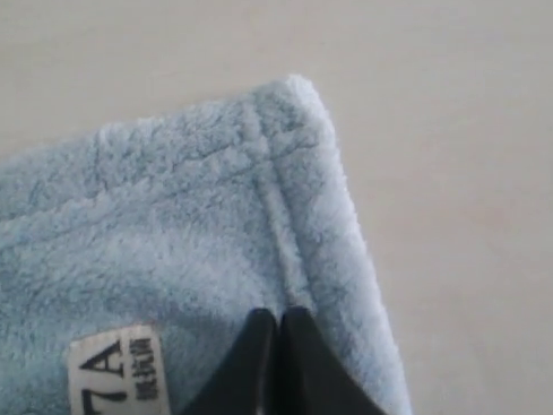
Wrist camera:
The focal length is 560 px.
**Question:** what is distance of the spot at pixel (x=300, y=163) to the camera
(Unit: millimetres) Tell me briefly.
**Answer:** In this image, the depth of the spot at pixel (x=300, y=163) is roughly 139 mm.

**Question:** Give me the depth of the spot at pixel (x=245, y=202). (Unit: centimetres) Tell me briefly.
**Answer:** The range from the camera to the spot at pixel (x=245, y=202) is 13.8 cm.

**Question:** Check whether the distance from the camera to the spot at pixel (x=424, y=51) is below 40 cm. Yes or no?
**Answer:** Yes.

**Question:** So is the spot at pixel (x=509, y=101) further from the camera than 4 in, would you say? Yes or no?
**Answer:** Yes.

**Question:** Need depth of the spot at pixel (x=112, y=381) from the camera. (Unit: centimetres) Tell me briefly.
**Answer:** Relative to the camera, the spot at pixel (x=112, y=381) sits at a depth of 12.7 cm.

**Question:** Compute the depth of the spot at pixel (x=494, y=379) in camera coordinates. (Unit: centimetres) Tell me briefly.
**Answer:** The distance from the camera to the spot at pixel (x=494, y=379) is 13.1 cm.

